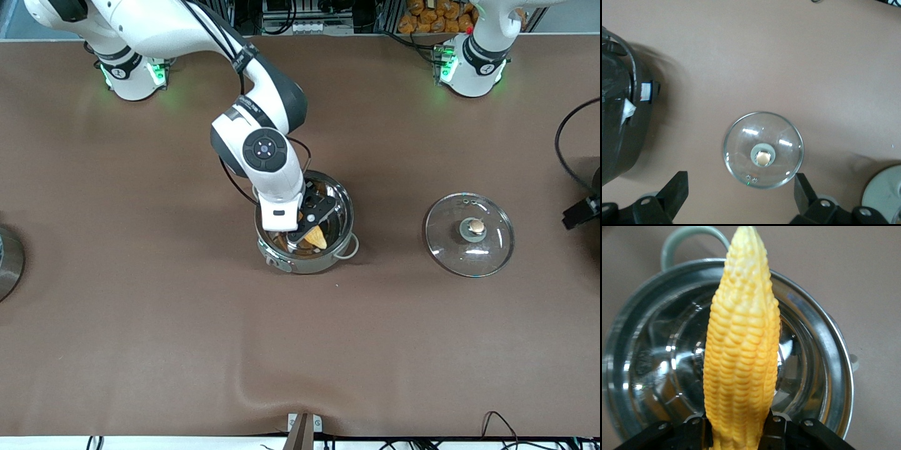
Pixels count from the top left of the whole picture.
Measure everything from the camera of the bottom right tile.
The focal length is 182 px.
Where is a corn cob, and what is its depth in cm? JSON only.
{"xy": [742, 342], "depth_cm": 9.8}
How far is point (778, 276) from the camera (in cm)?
13.9
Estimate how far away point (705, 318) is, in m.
0.237
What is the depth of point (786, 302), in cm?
14.6
